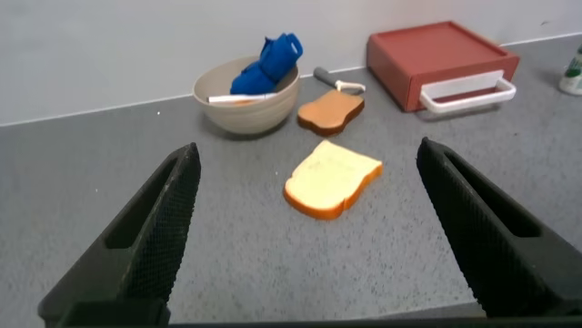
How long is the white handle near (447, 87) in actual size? I make the white handle near (447, 87) about 15.7 centimeters.
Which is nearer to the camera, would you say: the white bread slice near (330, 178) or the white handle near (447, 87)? The white bread slice sits closer.
